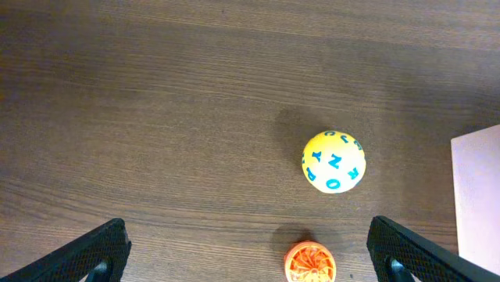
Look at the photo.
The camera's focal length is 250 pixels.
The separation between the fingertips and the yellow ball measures 170 millimeters.
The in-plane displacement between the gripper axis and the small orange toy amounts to 61 millimeters right and 152 millimeters down.
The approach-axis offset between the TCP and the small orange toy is 107 millimeters.
